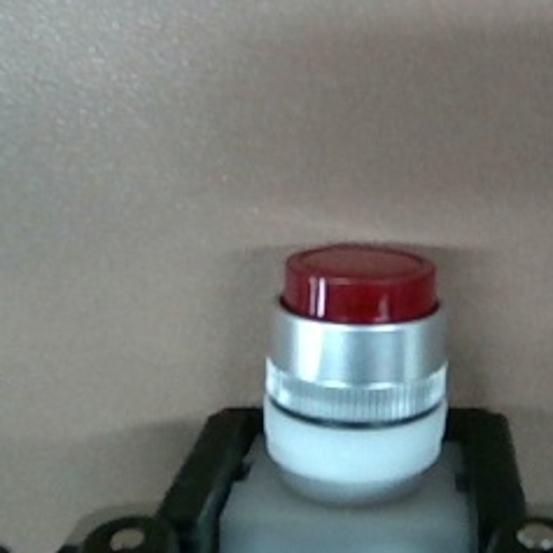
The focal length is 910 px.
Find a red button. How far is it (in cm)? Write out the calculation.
Location: (360, 285)
Opposite edges: (285, 284), (435, 284)
Size in the image = 435 - 285 = 150 px
Physical size: about 2.2 cm
Distance = focal length * physical size / size in the image = 910 * 2.2 / 150 = 13.3 cm
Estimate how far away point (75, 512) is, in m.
0.158
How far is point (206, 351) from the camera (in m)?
0.155
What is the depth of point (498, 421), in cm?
15.6
